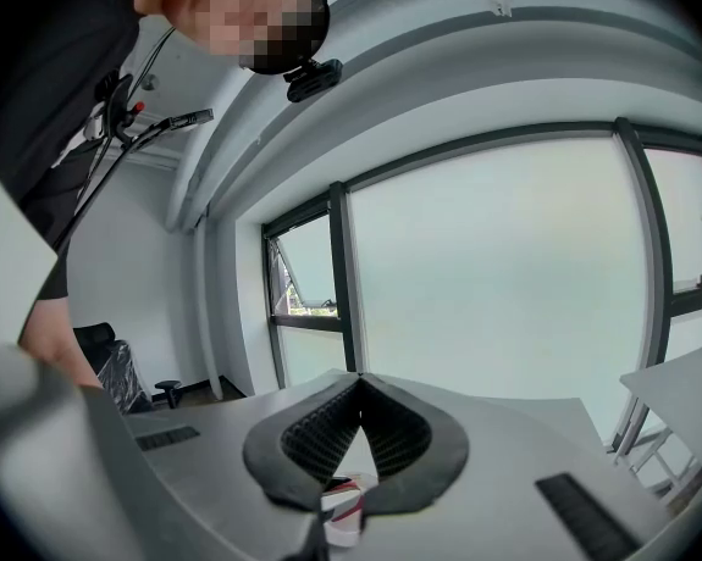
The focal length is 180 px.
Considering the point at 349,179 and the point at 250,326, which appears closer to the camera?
the point at 349,179

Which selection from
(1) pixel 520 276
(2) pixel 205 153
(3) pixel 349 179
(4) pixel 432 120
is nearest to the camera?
(4) pixel 432 120

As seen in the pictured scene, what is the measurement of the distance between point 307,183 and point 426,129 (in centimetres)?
70.6

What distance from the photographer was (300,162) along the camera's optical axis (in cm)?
86.0

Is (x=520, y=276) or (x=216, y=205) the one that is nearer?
(x=520, y=276)

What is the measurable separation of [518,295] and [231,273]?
1.972 m

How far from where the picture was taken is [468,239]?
0.736 metres

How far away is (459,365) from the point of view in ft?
2.549

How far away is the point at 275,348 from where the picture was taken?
1583 millimetres

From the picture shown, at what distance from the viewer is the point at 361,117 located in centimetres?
63.2

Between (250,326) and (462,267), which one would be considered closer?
(462,267)

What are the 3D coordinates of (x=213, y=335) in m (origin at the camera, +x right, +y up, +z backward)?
(-1.546, -0.619, -1.762)

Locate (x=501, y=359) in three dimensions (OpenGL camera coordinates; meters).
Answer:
(0.686, -0.365, -0.662)

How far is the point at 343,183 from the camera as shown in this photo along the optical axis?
1.054 metres

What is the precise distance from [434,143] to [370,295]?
86.0 cm

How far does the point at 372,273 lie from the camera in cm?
103.7

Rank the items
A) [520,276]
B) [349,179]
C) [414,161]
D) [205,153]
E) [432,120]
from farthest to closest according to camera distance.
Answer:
[205,153]
[349,179]
[414,161]
[520,276]
[432,120]

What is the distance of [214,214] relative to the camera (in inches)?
63.53

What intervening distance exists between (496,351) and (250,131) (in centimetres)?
159.0

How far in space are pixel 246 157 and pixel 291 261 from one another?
36.59 inches

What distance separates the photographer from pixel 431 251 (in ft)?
2.755

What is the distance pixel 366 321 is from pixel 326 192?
861 millimetres

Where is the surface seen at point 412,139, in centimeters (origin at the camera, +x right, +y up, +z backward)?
(26.8, 63.5, -68.3)
